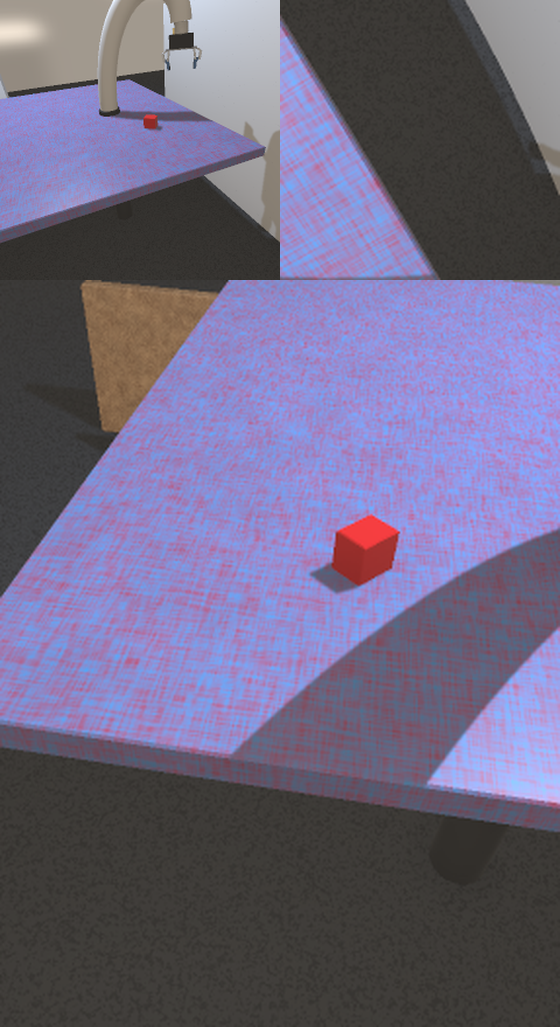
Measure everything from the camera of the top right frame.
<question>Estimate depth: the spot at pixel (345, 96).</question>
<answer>Around 87.0 cm.</answer>
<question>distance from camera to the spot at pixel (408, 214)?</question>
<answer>Roughly 93.5 cm from the viewpoint.</answer>
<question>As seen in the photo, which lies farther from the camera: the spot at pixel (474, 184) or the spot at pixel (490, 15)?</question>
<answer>The spot at pixel (474, 184) sits farther back.</answer>
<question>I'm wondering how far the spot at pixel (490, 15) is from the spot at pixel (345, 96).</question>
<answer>~32.0 cm</answer>
